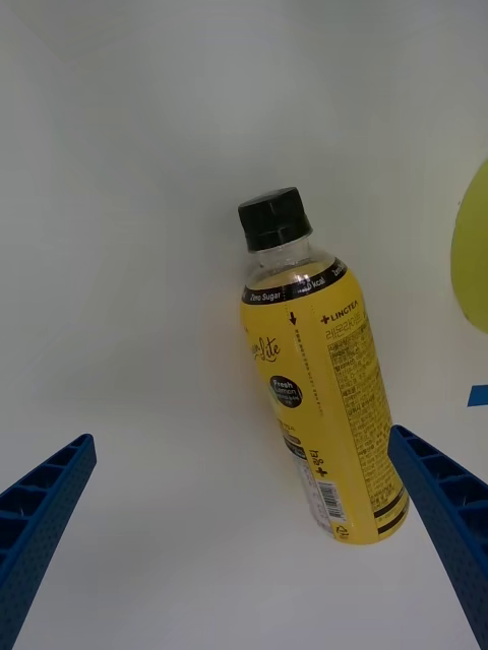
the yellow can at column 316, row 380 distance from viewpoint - 18.9 cm
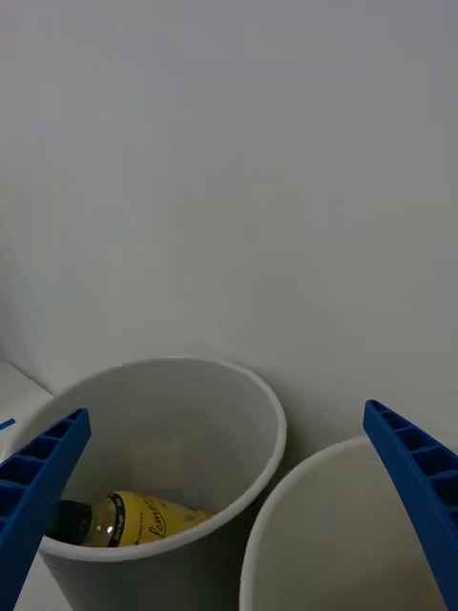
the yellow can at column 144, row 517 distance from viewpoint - 31.2 cm
